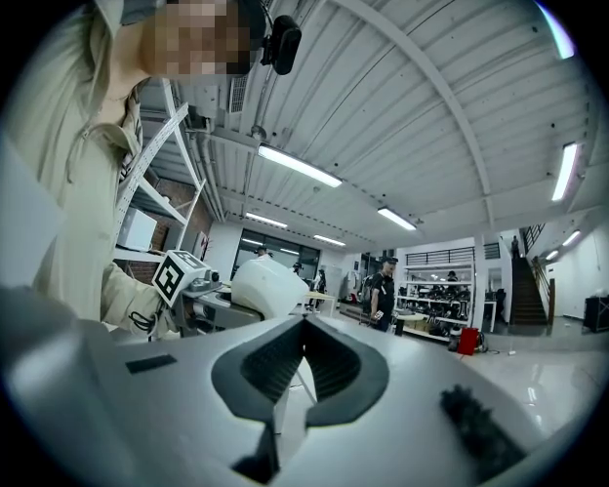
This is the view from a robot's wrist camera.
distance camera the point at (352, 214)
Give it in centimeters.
370.0 cm
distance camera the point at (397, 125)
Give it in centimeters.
130.1 cm
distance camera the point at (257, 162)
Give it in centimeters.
243.8 cm
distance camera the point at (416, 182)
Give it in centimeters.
207.8 cm
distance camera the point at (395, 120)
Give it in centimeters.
125.0 cm
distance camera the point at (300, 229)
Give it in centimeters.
473.9 cm
